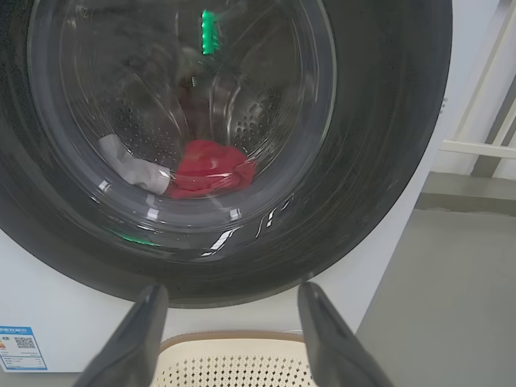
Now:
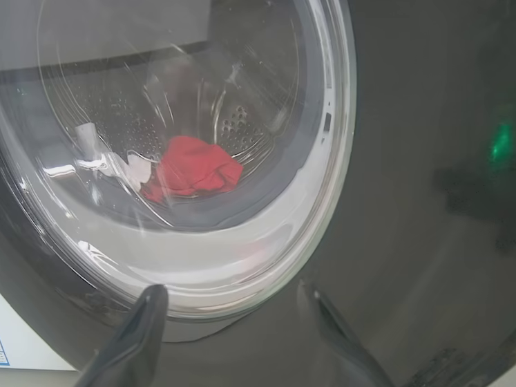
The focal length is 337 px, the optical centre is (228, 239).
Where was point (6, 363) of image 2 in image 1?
[44, 368]
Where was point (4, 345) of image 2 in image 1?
[41, 350]
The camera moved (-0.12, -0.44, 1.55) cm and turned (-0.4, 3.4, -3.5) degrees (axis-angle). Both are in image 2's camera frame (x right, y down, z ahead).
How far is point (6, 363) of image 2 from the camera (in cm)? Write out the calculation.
Match in image 1: (44, 368)
Lens distortion: small
Corrected for the turn = (44, 368) rotated by (0.4, -3.4, 3.5) degrees = (10, 357)
Disparity in y = 357 - 363 = -6 px, too small to triangulate
Depth by eye ≈ 52.4 cm
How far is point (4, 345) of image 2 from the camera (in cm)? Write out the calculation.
Match in image 1: (41, 350)
Lens distortion: small
Corrected for the turn = (41, 350) rotated by (0.4, -3.4, 3.5) degrees = (8, 339)
Disparity in y = 339 - 345 = -6 px, too small to triangulate
Depth by eye ≈ 49.8 cm
